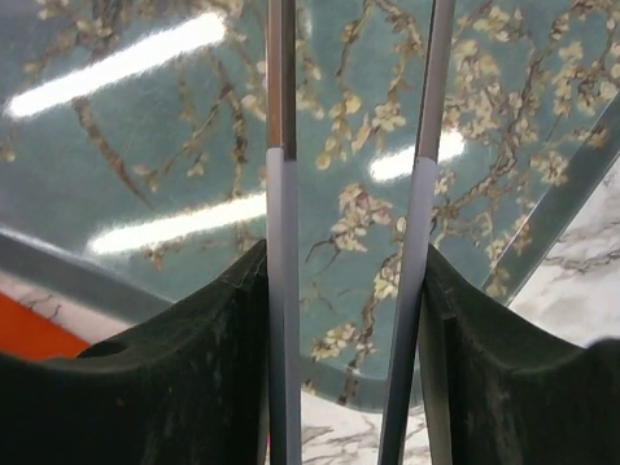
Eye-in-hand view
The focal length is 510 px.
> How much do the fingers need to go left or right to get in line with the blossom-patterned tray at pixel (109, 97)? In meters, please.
left: 0.116 meters
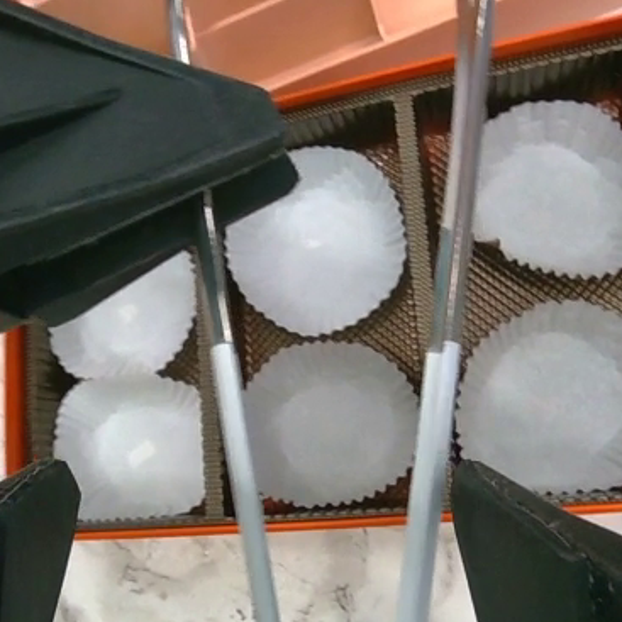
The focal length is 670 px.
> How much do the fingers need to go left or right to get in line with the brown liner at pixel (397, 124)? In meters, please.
right: 0.062 meters
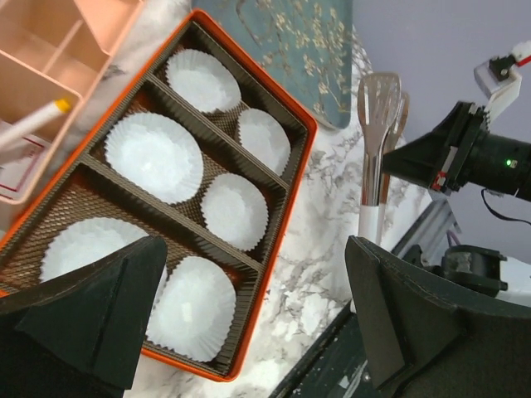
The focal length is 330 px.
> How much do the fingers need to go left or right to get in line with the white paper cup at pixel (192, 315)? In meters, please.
left: 0.066 meters
